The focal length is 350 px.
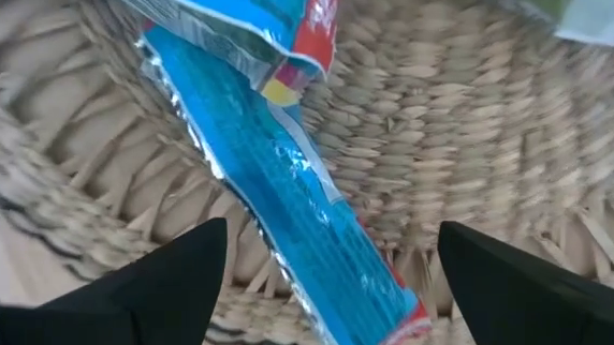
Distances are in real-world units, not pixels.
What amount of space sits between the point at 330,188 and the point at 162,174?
2.43 inches

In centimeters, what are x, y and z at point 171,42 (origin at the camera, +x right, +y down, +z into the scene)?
(-3.5, -3.4, 8.8)

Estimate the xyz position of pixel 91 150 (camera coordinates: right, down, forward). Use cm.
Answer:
(-7.6, -0.8, 11.9)

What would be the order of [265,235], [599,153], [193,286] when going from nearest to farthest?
1. [193,286]
2. [265,235]
3. [599,153]

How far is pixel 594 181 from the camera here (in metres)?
0.129

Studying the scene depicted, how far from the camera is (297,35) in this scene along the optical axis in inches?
3.11

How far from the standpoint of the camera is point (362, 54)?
112 millimetres

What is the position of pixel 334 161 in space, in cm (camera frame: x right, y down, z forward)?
(1.0, -0.4, 12.3)

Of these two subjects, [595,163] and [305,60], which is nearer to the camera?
[305,60]

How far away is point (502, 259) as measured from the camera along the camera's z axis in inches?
2.94

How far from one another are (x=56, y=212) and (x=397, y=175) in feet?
0.412

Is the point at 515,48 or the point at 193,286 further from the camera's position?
the point at 515,48

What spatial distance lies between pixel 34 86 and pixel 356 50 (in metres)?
0.107

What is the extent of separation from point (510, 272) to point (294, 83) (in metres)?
0.064

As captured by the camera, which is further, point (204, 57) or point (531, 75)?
point (531, 75)

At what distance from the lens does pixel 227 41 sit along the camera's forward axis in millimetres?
82

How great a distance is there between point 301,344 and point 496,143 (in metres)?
0.111

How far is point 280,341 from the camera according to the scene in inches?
5.62

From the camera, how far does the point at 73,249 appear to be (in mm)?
128

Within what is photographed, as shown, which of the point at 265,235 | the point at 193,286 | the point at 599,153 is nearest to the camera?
the point at 193,286

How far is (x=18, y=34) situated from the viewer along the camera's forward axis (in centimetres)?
10.7

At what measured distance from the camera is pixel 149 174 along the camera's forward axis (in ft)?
0.401

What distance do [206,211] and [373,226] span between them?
0.206 ft
